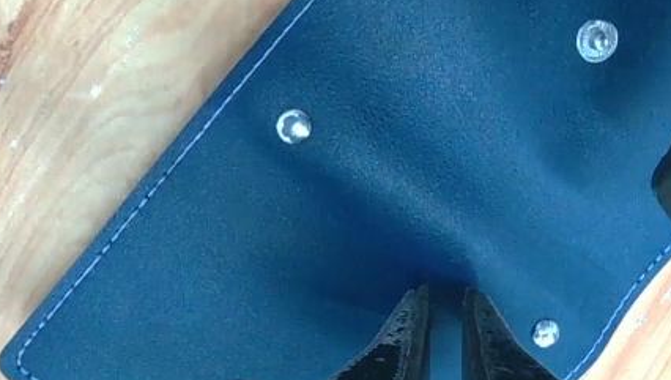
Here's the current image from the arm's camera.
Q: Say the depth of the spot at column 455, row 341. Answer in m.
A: 0.153 metres
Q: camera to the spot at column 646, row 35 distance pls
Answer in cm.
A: 13.7 centimetres
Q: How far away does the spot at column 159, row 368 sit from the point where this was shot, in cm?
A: 15.2 centimetres
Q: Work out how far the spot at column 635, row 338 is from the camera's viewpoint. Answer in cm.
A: 16.4 centimetres
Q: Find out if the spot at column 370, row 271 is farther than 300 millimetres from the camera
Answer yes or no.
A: No
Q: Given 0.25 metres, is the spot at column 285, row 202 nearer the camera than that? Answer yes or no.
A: Yes
